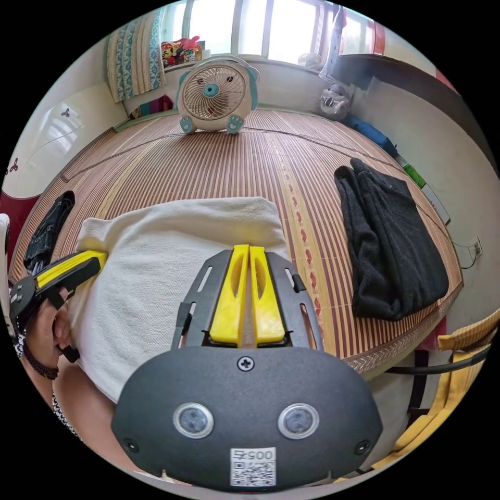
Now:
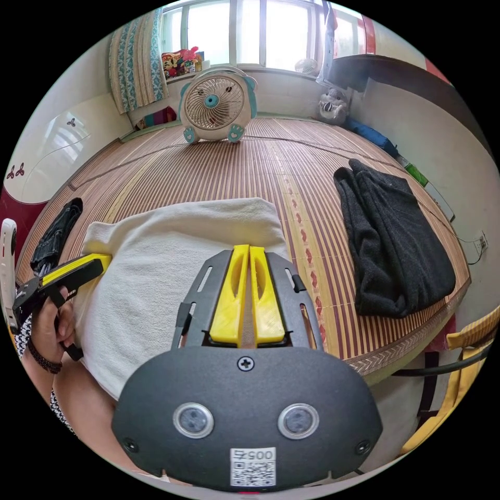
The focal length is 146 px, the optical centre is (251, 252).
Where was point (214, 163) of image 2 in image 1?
[211, 155]
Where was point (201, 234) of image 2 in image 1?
[199, 233]
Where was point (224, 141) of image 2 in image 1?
[222, 132]
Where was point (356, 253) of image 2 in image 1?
[355, 256]
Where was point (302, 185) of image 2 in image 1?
[302, 182]
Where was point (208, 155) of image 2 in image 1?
[205, 146]
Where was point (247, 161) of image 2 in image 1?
[246, 154]
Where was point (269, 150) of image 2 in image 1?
[268, 143]
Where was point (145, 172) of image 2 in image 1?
[139, 163]
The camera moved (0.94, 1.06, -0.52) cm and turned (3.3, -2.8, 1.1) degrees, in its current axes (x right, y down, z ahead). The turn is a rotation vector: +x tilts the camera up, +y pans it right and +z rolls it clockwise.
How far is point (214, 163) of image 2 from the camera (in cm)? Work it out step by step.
Same point in image 1: (211, 155)
Lens distortion: too large to triangulate
Depth by eye ≈ 33.9 cm
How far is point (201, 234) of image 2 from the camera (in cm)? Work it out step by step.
Same point in image 1: (199, 233)
Lens distortion: small
With the camera's turn undone = (199, 233) rotated by (-3.3, 2.8, -1.1) degrees = (207, 243)
Parallax in y = 243 - 234 = 9 px, too small to triangulate
Depth by eye ≈ 18.2 cm
